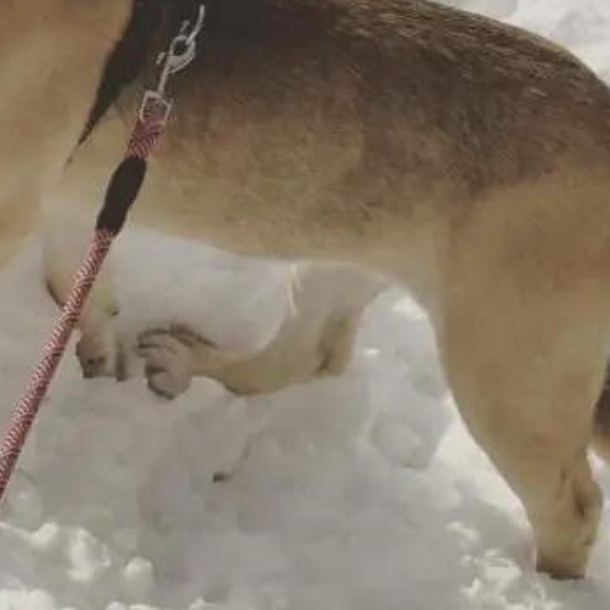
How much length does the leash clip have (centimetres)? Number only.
6.3

